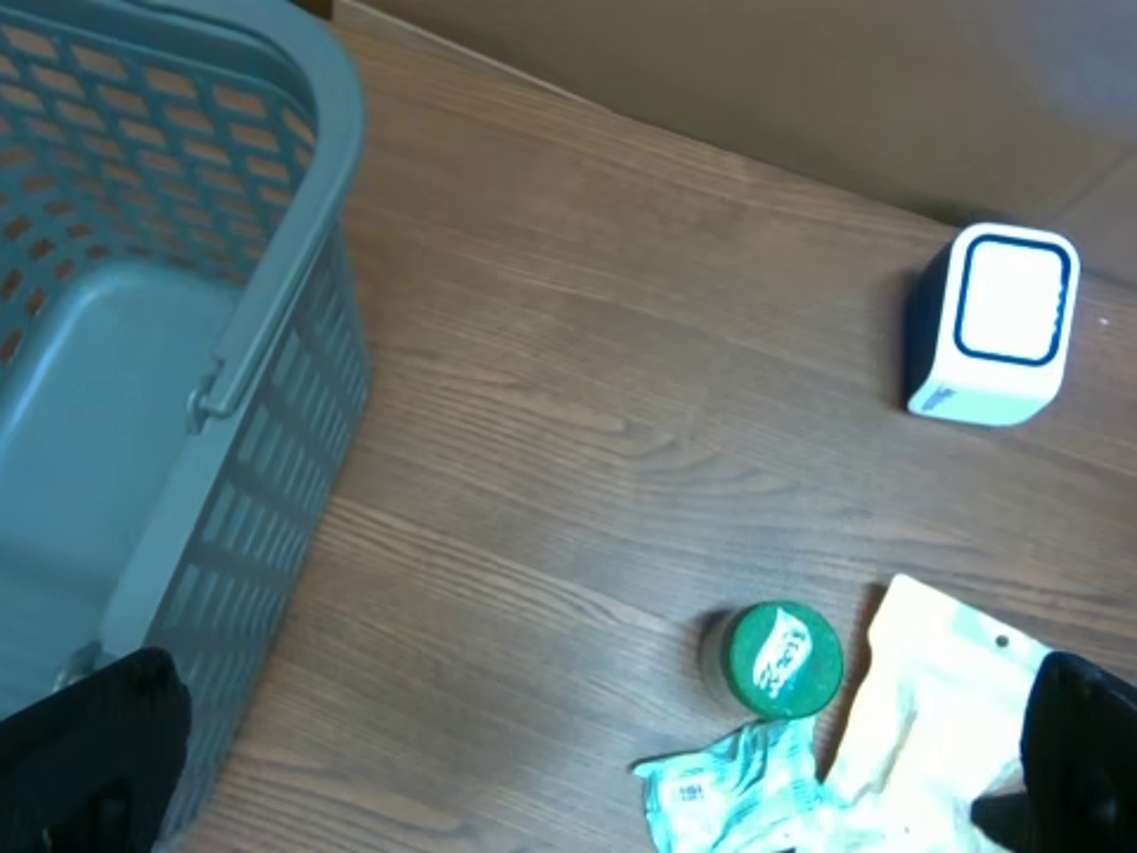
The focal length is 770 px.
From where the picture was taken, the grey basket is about 53.1 cm away.
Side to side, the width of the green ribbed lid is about 6.8 cm.
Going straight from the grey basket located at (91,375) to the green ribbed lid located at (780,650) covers 49.0 cm.
